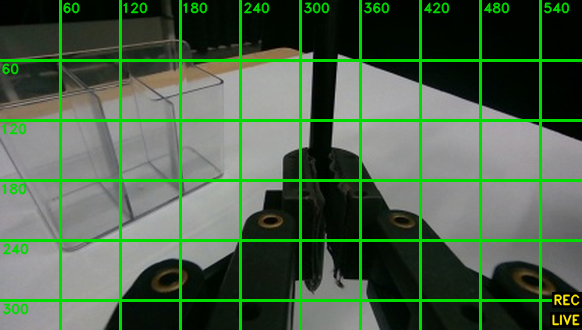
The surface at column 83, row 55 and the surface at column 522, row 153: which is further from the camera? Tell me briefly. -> The surface at column 522, row 153, I'd say.
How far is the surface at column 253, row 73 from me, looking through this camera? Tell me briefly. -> Looks like 0.46 m.
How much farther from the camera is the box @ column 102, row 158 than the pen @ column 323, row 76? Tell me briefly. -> About 0.08 m.
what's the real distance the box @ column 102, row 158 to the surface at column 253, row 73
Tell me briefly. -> They're about 0.32 m apart.
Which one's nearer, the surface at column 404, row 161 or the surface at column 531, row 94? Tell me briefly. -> It looks like the surface at column 404, row 161 is nearer.
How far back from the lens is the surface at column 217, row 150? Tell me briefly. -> The camera is 0.24 m from the surface at column 217, row 150.
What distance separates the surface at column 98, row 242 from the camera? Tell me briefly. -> Roughly 0.20 m.
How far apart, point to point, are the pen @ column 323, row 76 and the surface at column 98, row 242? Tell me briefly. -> Straight line: 0.19 m.
